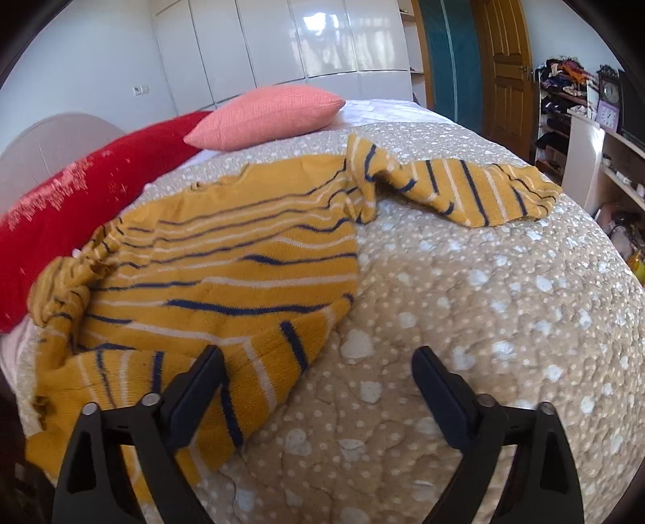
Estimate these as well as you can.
Question: Where in the image do you see the tan quilt, and how far from the camera (in cm)?
Answer: column 484, row 322, 10.4cm

